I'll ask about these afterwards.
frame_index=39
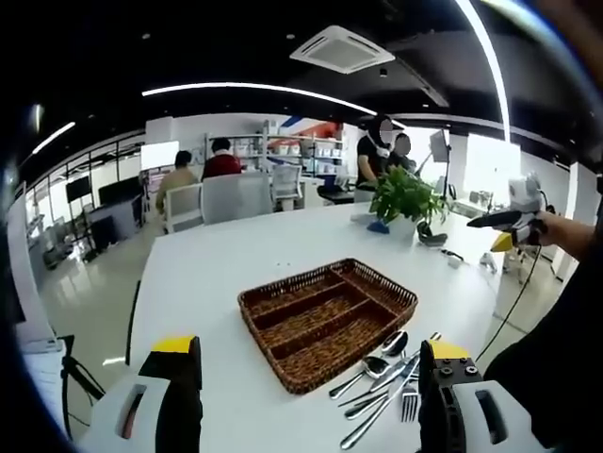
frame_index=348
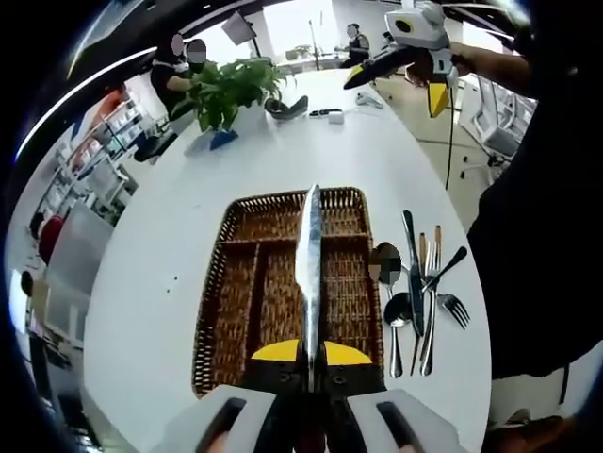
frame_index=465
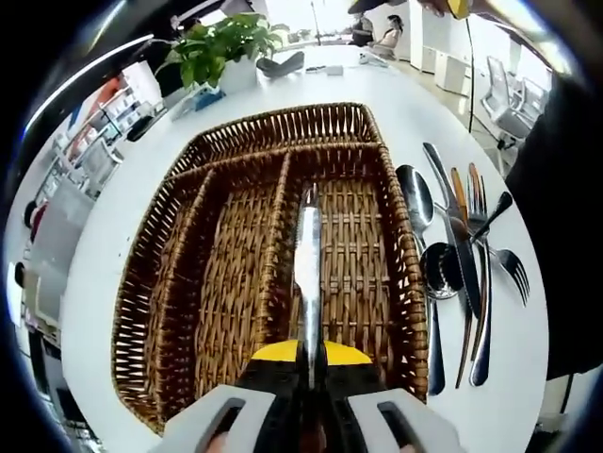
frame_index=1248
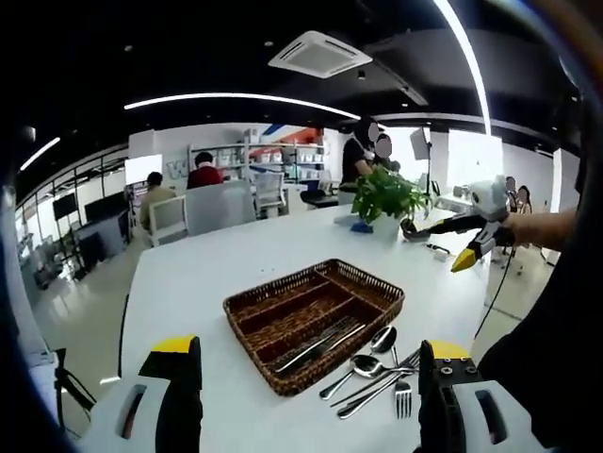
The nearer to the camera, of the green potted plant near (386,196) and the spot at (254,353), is the spot at (254,353).
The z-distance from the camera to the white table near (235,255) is 2.4 feet.
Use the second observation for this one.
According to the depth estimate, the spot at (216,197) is 1.5 feet from the camera.
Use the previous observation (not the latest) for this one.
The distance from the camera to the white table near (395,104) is 0.9 feet.
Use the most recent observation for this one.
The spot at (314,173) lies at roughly 18.5 feet from the camera.
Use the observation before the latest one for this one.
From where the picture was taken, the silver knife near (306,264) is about 0.5 feet away.
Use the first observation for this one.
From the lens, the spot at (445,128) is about 13.6 feet away.
